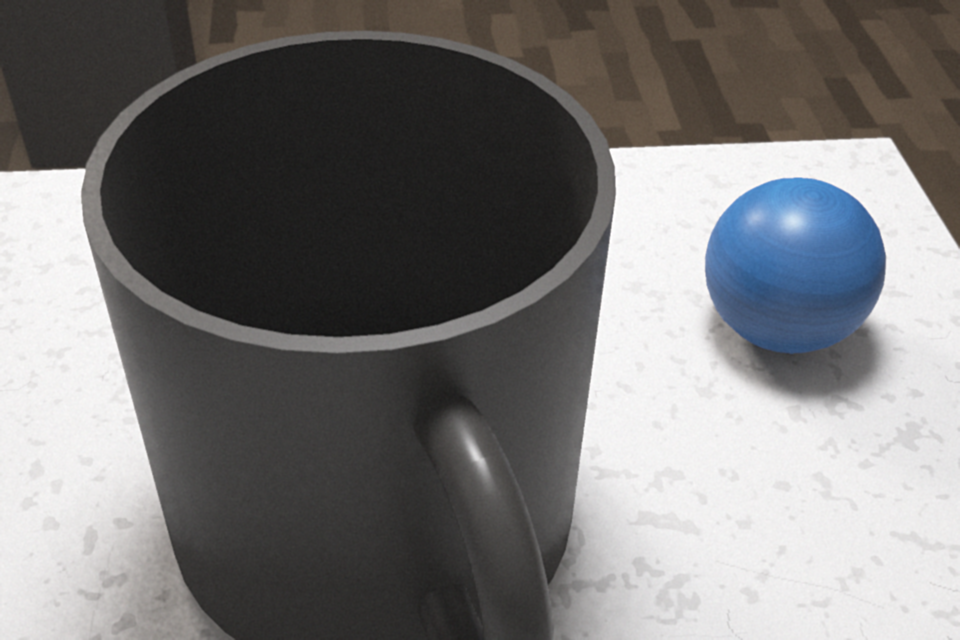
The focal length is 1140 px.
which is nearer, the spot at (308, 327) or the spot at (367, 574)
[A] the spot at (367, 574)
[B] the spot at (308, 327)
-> A
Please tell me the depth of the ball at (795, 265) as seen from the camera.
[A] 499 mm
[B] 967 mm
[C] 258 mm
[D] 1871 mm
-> C
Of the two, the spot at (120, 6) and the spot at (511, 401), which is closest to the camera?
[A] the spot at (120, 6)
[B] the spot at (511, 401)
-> B
